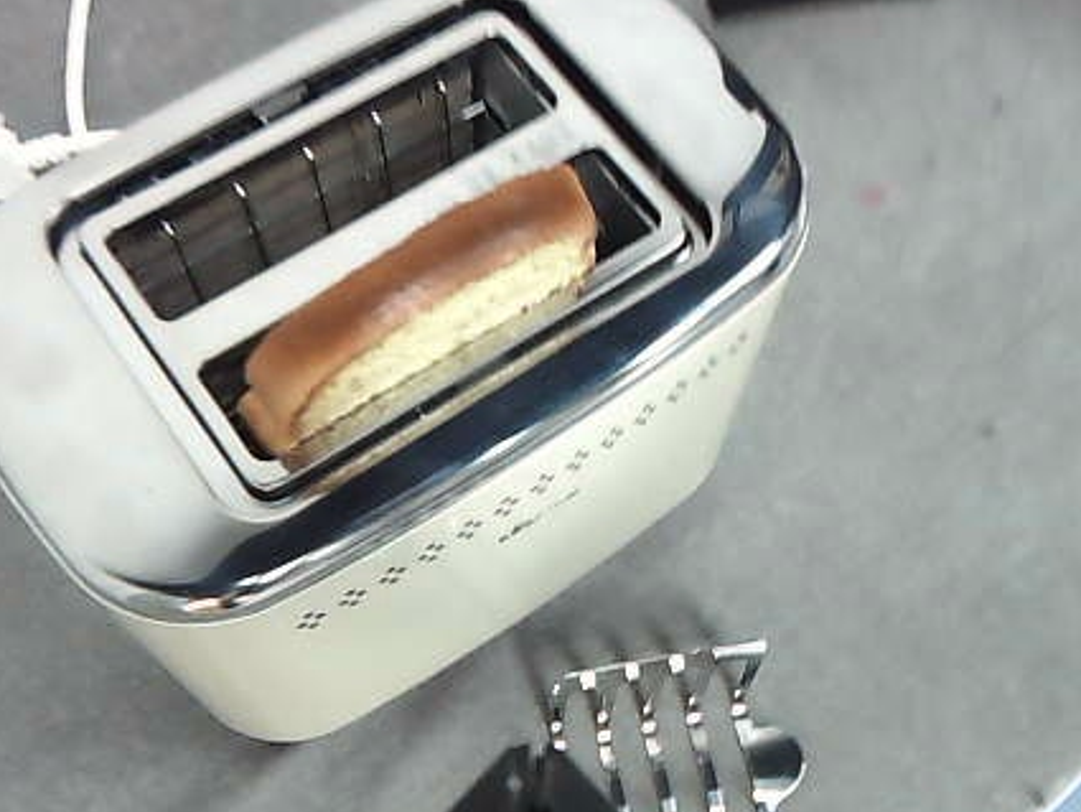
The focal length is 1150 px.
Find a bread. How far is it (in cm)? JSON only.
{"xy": [504, 255], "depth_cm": 30.0}
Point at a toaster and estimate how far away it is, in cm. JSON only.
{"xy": [103, 306], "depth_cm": 32.6}
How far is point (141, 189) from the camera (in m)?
0.342
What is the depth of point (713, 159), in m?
0.351
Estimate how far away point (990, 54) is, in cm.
60.9
